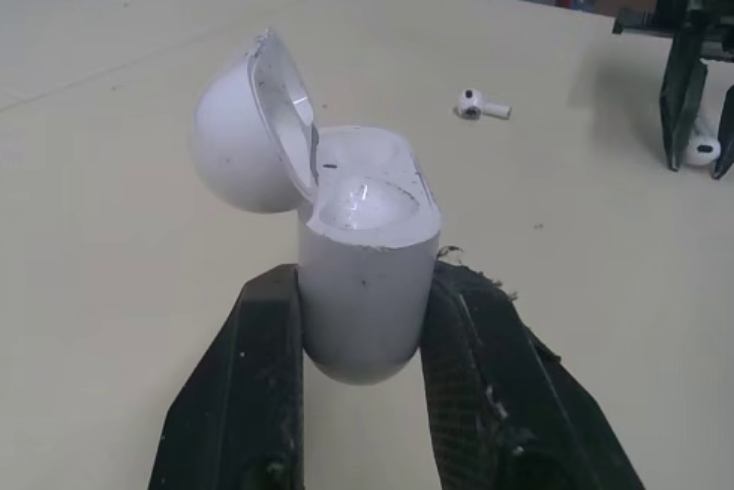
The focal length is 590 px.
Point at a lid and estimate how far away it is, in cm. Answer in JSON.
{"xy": [255, 137], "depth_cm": 7.9}
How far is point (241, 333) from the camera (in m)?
0.073
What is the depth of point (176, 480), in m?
0.059
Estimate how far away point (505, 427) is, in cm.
6.2
